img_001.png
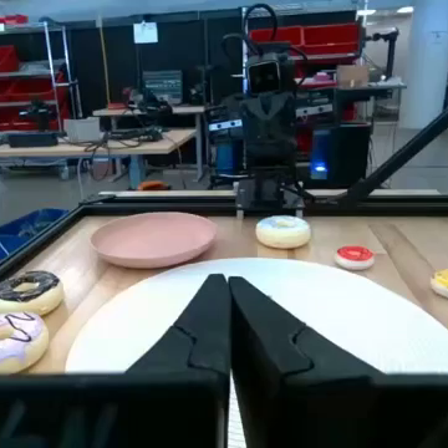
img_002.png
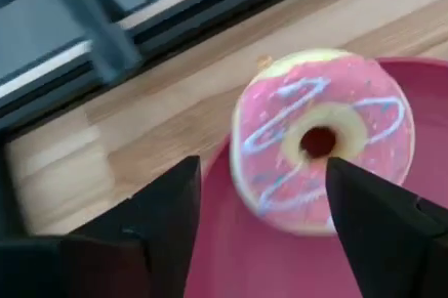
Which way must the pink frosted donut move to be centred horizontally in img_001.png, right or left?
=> right
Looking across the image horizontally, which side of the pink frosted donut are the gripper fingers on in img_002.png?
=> left
